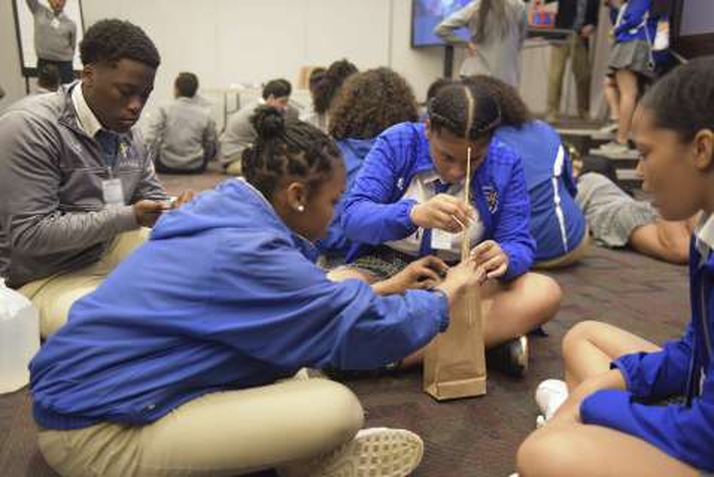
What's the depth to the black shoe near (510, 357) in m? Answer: By my estimate, the black shoe near (510, 357) is 2.42m from the camera.
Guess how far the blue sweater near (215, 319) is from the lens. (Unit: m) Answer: Measured from the camera, the blue sweater near (215, 319) is 1.76m away.
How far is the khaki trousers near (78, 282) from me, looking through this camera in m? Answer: The distance from the camera to the khaki trousers near (78, 282) is 2.48m.
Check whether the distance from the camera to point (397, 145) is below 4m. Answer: Yes
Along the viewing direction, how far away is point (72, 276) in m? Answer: Relative to the camera, point (72, 276) sits at a depth of 2.50m.
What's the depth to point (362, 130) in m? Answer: The distance between the lens and point (362, 130) is 3.00m.
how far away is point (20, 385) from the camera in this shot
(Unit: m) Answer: The range from the camera to point (20, 385) is 2.36m.
